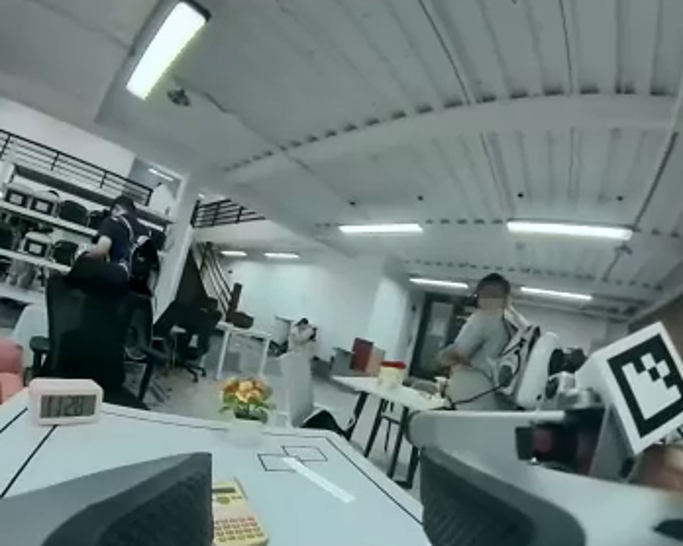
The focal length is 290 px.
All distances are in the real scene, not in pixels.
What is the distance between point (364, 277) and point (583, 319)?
3868 millimetres

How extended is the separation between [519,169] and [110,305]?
11.191 feet

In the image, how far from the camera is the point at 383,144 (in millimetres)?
2621

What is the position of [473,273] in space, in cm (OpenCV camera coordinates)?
(228.4, -1.9, 493.8)

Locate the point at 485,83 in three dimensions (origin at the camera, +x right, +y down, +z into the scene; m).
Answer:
(1.005, -1.340, 1.841)

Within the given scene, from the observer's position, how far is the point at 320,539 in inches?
12.58

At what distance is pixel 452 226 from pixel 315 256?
2.271 m

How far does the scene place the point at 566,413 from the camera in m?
0.148

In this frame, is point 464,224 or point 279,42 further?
point 464,224

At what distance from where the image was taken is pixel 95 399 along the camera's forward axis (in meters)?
0.428

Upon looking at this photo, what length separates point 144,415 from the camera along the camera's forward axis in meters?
0.534

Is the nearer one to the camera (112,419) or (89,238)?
(112,419)

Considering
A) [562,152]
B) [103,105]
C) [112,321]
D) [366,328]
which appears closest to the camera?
[112,321]

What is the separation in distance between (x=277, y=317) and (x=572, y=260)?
15.604 ft

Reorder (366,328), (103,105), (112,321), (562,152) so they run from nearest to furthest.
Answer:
(112,321)
(562,152)
(103,105)
(366,328)

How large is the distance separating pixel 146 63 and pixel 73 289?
1.599 m

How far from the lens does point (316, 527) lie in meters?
0.345

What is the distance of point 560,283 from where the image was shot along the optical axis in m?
4.396

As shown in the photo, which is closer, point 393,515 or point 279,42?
point 393,515

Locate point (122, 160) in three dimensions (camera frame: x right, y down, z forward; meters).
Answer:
(-3.124, -1.745, 3.619)

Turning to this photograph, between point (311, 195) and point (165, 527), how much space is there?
4.318m

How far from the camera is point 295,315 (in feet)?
16.065

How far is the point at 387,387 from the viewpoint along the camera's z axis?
1958 mm
